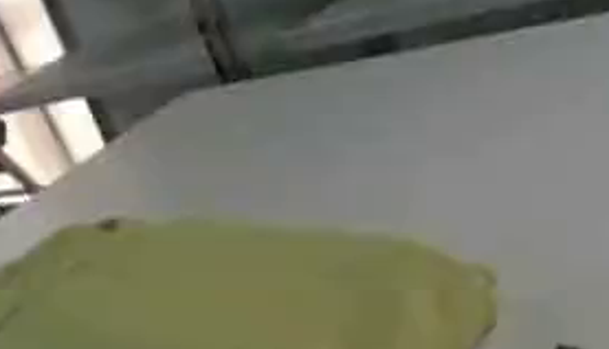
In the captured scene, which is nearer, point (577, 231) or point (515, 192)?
point (577, 231)

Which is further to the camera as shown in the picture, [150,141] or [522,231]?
[150,141]

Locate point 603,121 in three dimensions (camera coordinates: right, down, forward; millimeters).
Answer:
(162, -29, 379)

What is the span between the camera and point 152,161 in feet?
2.115

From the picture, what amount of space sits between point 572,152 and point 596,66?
12.0cm

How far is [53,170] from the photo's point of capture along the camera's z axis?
9.517 ft

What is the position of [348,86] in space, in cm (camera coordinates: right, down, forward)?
(3.9, -7.4, 62.5)

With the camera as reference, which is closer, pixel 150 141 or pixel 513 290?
pixel 513 290

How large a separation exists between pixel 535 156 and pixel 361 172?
114mm

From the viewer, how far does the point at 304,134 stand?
0.553 m

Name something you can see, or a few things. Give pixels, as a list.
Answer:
- shirt [205,347]

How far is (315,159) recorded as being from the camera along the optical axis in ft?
1.641

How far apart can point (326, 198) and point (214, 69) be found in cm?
96.2

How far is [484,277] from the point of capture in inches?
11.23

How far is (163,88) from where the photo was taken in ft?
6.463

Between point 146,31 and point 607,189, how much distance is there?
1.685m

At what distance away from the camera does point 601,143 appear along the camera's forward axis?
35.9 centimetres

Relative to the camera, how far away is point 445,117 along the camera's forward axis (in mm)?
475
